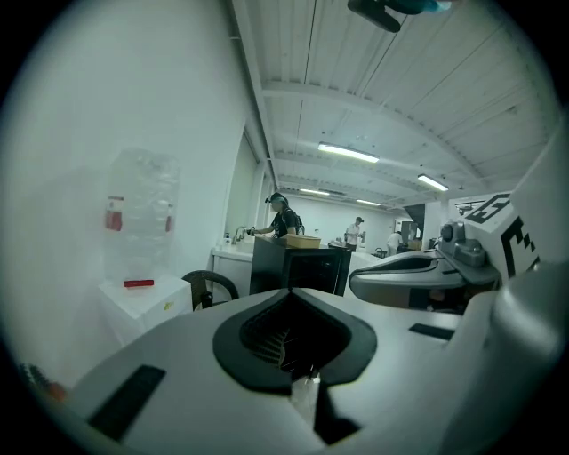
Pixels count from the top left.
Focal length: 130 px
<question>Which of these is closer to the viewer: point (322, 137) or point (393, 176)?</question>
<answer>Point (322, 137)</answer>
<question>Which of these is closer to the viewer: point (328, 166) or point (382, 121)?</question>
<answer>Point (382, 121)</answer>
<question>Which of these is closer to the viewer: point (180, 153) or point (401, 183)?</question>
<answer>Point (180, 153)</answer>
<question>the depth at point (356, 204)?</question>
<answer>4.40 m</answer>
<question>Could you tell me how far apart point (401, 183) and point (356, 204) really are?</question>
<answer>1.63 m</answer>
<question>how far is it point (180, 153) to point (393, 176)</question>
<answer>4.56 m</answer>
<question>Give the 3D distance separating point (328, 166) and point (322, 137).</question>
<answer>0.99 m</answer>
